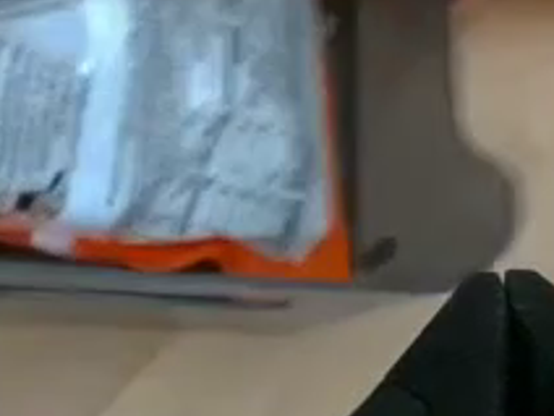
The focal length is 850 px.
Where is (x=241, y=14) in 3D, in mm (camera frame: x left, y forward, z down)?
(7, 185, -42)

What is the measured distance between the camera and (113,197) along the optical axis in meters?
0.170

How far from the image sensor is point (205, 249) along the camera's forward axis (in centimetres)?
18.4

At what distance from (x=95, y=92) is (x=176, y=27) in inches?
0.87

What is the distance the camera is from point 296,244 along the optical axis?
19.3 centimetres

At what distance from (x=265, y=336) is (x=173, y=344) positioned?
0.075 feet

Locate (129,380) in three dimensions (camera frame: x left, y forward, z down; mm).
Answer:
(34, 213, 41)

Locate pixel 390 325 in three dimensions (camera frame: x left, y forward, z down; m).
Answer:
(-0.031, 0.231, 0.032)

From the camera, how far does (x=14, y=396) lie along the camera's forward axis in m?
0.207

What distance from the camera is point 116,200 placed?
6.72 inches

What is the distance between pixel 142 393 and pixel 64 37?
8.8cm

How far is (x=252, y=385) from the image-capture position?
219 mm

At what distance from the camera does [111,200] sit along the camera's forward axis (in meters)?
0.170

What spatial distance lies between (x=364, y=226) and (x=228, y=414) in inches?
2.33

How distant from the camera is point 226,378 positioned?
218 mm

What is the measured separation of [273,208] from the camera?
0.187 meters

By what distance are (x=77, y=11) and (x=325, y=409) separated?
0.114 metres
